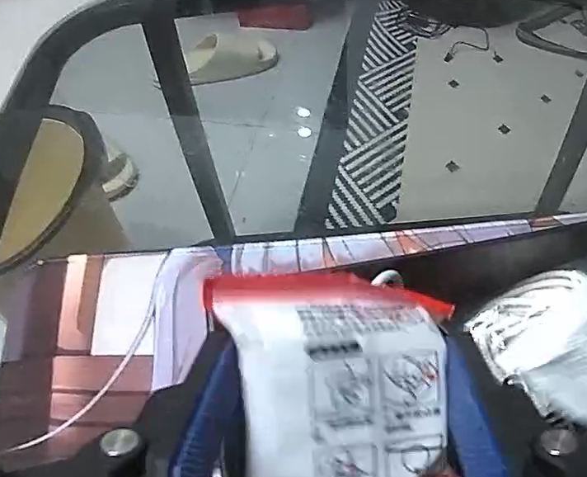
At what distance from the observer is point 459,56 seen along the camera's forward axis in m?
0.36

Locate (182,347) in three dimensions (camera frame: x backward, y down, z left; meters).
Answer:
(-0.221, 0.049, 0.050)

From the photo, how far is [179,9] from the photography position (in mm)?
429

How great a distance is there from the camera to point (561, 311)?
14.9 centimetres

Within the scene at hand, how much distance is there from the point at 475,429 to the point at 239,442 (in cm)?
4.9

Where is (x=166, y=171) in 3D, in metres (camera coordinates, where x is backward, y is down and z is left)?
(-0.352, -0.047, 0.091)

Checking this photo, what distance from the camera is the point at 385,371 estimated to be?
0.10 metres

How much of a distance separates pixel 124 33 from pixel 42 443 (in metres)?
0.37

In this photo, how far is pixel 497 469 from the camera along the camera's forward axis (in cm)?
7.4

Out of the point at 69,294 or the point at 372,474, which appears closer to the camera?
the point at 372,474

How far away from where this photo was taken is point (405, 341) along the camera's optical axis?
10.9 cm

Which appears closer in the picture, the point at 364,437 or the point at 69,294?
the point at 364,437

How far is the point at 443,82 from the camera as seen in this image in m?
0.35

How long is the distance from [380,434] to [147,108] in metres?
0.34

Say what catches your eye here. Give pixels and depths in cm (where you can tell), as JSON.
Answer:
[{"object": "red-edged sachet", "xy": [338, 412], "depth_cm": 10.3}, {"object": "glass tabletop", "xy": [261, 93]}]

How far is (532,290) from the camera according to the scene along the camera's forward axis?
0.541 ft

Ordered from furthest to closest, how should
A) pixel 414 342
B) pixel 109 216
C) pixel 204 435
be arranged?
pixel 109 216 → pixel 414 342 → pixel 204 435

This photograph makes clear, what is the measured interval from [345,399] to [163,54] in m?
0.39
